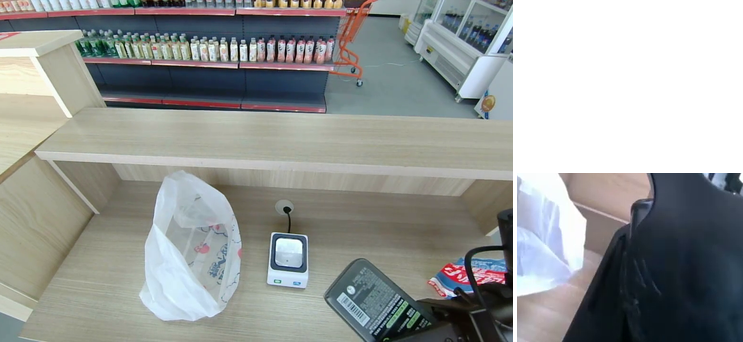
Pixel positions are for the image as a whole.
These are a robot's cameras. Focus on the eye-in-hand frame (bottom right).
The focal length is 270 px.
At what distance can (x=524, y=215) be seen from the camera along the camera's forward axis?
0.573 meters

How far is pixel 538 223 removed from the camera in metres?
0.572

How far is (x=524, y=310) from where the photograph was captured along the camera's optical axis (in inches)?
24.37

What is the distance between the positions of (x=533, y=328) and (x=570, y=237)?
0.705 ft

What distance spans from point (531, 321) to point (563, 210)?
0.260 meters

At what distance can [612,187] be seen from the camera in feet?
2.643

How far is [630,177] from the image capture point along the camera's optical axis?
784 mm

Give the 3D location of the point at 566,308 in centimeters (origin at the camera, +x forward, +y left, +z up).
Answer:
(65.3, 15.2, -12.2)

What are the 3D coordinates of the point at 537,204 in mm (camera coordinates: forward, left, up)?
(550, 187, 110)

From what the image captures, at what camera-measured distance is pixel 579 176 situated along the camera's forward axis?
807mm

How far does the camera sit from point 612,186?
0.803m

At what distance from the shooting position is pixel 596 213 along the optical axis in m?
0.819

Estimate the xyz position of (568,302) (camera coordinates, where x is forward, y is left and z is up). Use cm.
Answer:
(66.8, 14.9, -11.1)

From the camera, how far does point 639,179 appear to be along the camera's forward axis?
2.566ft
